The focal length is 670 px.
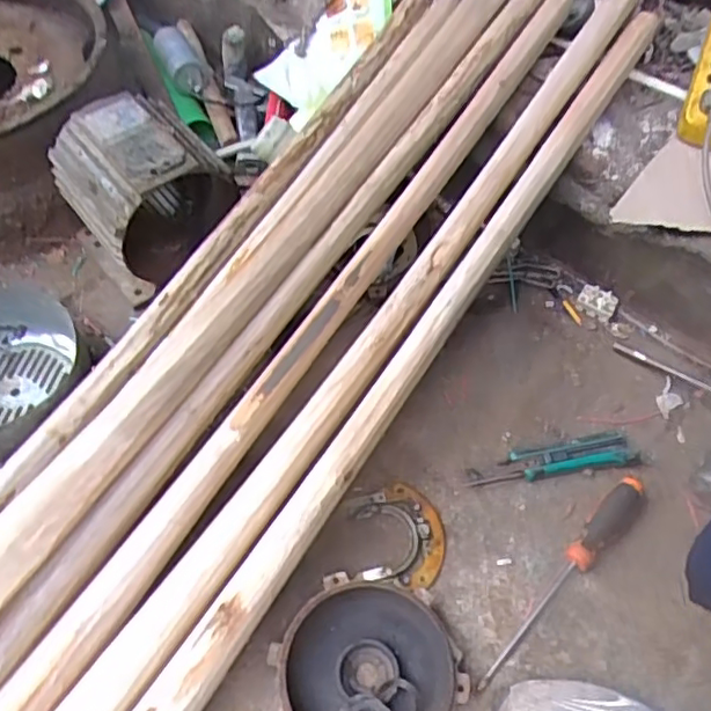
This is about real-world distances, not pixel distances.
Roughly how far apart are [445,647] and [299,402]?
28.2 centimetres

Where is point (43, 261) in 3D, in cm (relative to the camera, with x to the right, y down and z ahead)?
(-40.5, -12.3, 87.5)

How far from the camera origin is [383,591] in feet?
2.06

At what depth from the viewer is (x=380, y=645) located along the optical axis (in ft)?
2.02

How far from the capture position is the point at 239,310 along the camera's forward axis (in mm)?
662

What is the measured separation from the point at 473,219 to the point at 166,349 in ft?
1.17

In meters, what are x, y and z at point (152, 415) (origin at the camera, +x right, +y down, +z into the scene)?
(-0.185, 0.054, 0.615)

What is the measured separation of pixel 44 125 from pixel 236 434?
1.567 ft

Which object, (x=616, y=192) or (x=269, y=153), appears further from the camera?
(x=269, y=153)

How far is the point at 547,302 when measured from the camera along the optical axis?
32.86 inches

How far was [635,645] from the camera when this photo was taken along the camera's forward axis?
62.8cm

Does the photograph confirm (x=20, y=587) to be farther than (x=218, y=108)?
No

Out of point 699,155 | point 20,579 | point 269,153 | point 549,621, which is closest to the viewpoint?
point 20,579

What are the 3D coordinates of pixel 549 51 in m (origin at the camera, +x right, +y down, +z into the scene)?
(0.238, -0.373, 0.827)

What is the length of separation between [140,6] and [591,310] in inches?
35.86

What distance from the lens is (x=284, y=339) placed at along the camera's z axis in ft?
2.32

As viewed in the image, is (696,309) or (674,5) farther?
(674,5)

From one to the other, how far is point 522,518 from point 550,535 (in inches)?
1.24

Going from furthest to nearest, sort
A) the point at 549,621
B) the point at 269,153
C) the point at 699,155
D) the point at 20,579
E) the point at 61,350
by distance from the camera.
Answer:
the point at 269,153, the point at 61,350, the point at 699,155, the point at 549,621, the point at 20,579

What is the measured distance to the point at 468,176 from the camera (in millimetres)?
789

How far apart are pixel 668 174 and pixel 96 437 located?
64.5 cm

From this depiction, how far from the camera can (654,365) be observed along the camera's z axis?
0.79m

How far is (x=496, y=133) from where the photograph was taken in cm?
79.6
